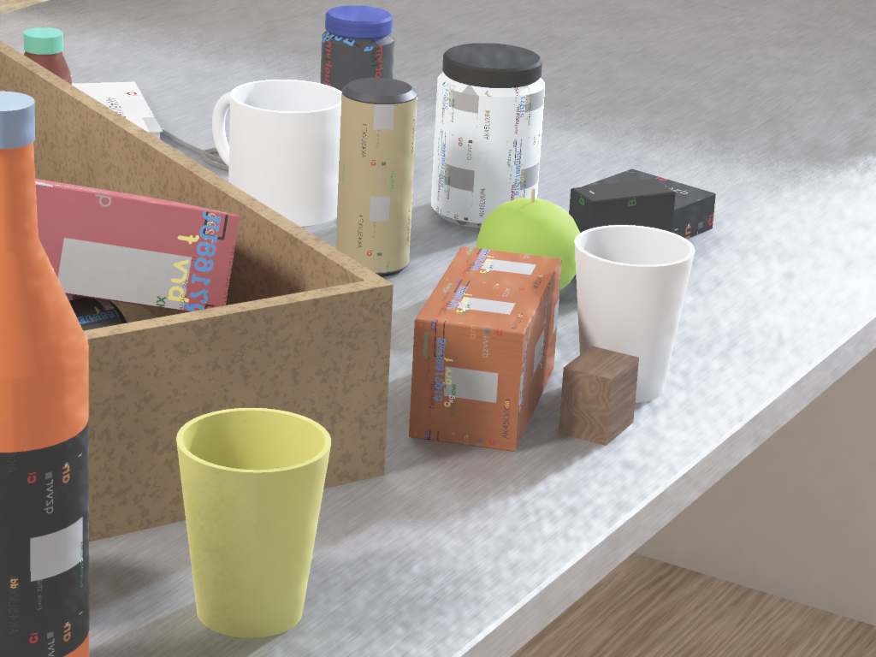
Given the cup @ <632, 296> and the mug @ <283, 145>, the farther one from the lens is the mug.
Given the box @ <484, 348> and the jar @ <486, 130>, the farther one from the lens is the jar.
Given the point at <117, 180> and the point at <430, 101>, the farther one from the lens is the point at <430, 101>.
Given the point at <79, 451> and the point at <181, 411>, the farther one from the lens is the point at <181, 411>.
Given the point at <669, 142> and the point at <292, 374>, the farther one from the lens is the point at <669, 142>.
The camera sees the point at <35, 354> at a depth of 1.07 m.
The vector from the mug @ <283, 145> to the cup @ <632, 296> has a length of 0.39 m.
